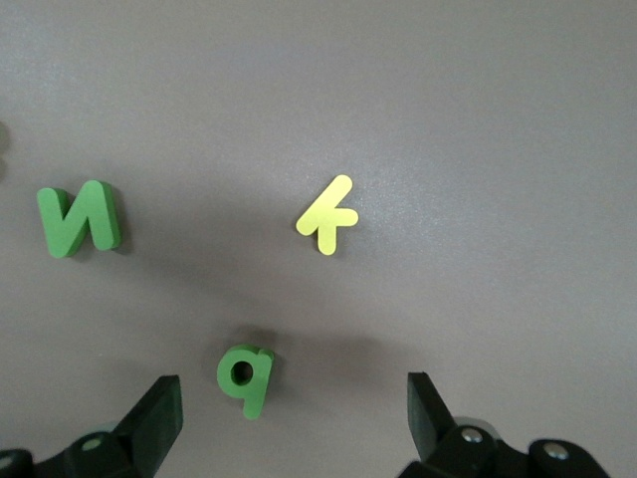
If this photo were rotated 90 degrees counterclockwise, would the green n-shaped letter at pixel <67, 223> be below or above the small green letter at pixel <244, 368>?

below

Would shoving the green n-shaped letter at pixel <67, 223> rightward bring it closer to the middle of the picture?

yes

